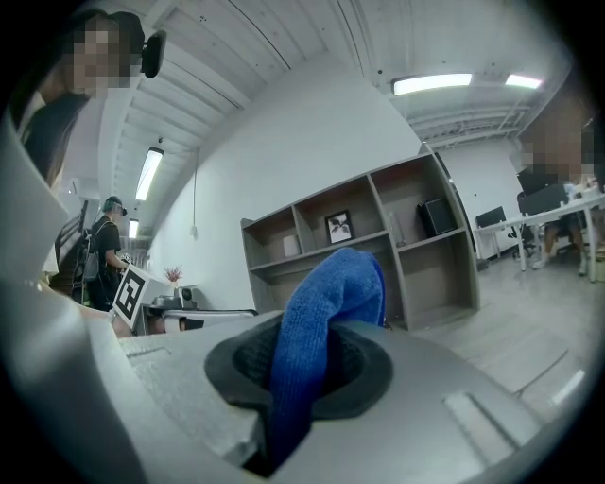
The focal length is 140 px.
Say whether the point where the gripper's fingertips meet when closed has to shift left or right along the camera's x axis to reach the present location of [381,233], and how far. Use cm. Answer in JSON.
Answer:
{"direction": "right", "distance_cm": 25.7}

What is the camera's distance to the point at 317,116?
74.0 centimetres

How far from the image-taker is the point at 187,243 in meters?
1.446

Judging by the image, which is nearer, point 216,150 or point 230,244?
point 230,244

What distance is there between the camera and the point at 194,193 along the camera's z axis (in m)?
1.449

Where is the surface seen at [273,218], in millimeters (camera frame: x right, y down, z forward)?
(-142, -112, 668)

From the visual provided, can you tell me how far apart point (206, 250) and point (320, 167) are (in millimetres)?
1228

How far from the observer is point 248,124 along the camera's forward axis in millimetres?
1068

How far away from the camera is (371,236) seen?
1.428 feet

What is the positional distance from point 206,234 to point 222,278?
1.578 ft

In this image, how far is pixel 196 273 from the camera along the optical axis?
1300mm

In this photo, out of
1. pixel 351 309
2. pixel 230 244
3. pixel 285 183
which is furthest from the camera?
pixel 230 244

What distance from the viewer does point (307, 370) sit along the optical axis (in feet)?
0.210

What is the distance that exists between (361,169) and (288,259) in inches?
21.38

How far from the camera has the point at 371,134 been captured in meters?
0.590

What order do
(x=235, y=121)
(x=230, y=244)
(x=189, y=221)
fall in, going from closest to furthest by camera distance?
(x=230, y=244) → (x=235, y=121) → (x=189, y=221)

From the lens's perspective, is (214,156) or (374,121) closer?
(374,121)

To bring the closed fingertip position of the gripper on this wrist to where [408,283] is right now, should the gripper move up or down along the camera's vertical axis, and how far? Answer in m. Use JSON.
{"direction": "down", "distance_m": 0.110}

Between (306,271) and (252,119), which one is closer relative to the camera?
(306,271)

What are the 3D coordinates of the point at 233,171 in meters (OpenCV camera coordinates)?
(-0.608, -0.614, 1.087)

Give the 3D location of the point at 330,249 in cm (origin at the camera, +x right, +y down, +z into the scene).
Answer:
(9.5, 2.4, 49.4)

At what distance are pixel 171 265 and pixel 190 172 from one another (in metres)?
1.443

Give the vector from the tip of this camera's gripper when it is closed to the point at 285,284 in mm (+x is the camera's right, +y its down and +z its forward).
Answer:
(-89, 166, 619)

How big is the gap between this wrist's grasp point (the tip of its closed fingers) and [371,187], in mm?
493

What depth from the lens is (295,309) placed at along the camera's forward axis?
75 mm

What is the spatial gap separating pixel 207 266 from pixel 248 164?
3.220ft

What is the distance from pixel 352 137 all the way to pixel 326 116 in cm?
26.0
